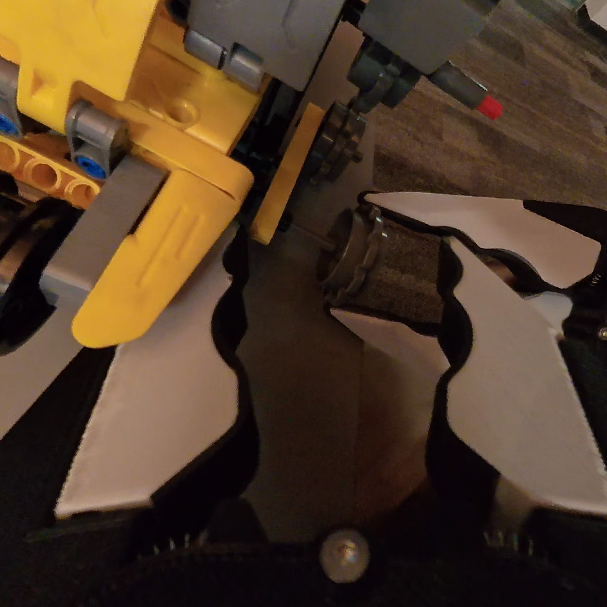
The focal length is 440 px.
How far does pixel (536,512) lie from the point of view of this shot?
Answer:
~60 millimeters
Please compute the straight-line distance between pixel (536,512) and pixel (590,0).
Answer:
~3301 millimeters
Tell me the distance between the camera and pixel (41,279).
Answer:
~83 millimeters
pixel (590,0) further from lens than pixel (534,591)
Answer:
yes
For this photo, is pixel (542,23) or pixel (407,22) closer to the camera?
Answer:
pixel (407,22)
What is the depth value of pixel (346,317)?
Answer:
~172 millimeters
